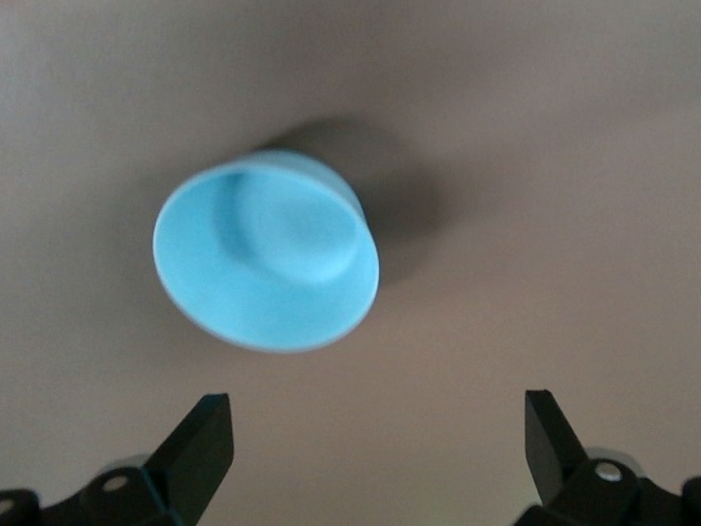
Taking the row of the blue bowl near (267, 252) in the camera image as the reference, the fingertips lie below it.
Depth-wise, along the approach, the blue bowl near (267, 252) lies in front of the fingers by 0.153 m.
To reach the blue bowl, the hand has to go left.
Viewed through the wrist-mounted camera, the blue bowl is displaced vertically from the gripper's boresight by 0.021 m up.
